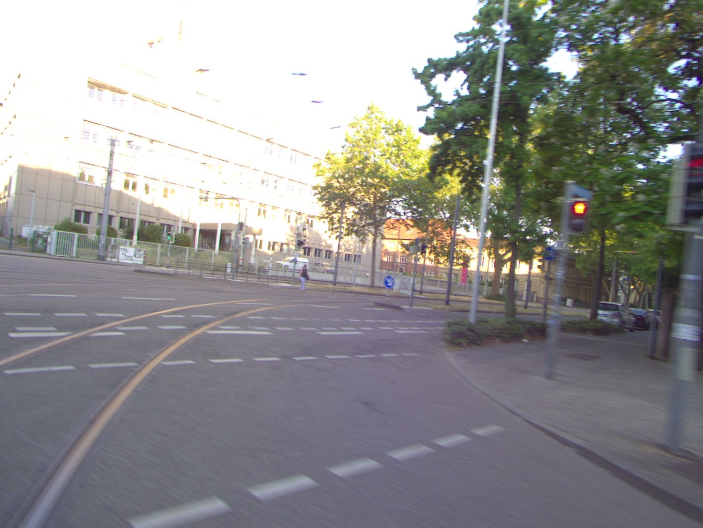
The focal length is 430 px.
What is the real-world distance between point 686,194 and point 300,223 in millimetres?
70351

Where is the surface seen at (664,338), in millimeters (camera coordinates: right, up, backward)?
(8781, -2007, -12001)

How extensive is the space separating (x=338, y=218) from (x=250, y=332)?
27166mm

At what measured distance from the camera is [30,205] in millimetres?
47106

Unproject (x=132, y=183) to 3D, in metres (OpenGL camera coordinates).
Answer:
(-27.09, 9.50, -54.34)

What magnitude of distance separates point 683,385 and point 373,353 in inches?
218

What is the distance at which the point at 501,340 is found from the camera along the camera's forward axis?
40.4 ft

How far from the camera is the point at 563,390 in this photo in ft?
23.6

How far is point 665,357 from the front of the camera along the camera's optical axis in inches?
468

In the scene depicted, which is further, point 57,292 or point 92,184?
point 92,184

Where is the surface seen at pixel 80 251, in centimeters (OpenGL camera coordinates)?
(-2440, 108, -3950)

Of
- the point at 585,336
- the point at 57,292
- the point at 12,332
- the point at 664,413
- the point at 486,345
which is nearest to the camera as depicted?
the point at 664,413

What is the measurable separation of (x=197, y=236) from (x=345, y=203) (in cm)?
3033

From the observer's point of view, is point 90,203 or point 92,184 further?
point 92,184

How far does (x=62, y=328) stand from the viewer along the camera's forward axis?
759 cm

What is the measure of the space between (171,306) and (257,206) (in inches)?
2159

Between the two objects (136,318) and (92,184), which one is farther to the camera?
(92,184)

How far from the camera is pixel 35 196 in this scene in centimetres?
4745

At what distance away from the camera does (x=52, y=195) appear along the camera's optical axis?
4845 centimetres

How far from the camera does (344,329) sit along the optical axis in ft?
40.2

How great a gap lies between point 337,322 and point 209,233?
47730 millimetres

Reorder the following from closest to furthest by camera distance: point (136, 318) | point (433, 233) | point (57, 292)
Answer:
point (136, 318) → point (57, 292) → point (433, 233)

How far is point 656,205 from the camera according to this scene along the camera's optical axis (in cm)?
1024
